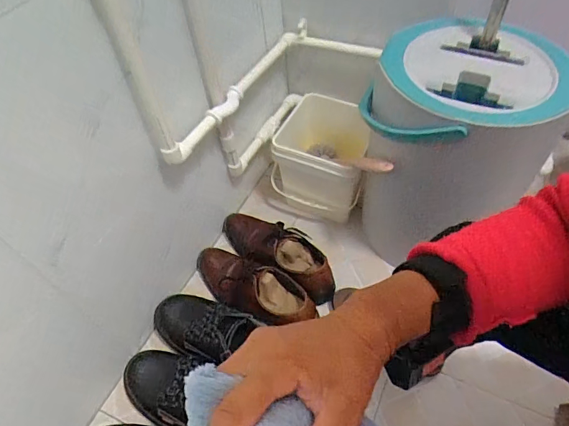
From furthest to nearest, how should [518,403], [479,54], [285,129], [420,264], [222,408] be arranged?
[285,129]
[518,403]
[479,54]
[420,264]
[222,408]

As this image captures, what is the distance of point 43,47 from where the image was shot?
21.94 inches

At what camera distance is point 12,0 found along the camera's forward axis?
0.523 m

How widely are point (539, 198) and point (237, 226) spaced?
67.5 cm

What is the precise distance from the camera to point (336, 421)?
222 mm

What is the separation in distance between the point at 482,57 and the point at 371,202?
0.321 metres

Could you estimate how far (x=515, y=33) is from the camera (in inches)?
25.54

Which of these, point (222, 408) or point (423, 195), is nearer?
point (222, 408)

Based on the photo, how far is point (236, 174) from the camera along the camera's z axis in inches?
35.38

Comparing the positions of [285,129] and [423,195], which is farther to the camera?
[285,129]

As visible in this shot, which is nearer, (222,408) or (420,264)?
(222,408)

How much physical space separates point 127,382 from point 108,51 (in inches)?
20.62

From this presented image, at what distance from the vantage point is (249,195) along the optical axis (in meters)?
1.073

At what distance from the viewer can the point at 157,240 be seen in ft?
2.731

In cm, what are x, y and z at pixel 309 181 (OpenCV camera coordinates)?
(5.2, -6.7, 86.9)

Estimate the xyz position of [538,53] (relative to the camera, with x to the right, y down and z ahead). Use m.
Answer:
(0.396, -0.250, 0.629)

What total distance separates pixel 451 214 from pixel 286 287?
328 millimetres

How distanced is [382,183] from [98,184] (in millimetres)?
492

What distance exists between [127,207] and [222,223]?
21.0 cm

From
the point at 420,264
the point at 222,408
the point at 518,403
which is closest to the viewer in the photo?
the point at 222,408

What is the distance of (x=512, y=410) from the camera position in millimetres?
705

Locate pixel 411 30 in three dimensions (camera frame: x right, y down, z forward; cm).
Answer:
(21.2, -30.3, 68.1)

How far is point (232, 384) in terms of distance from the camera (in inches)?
9.00
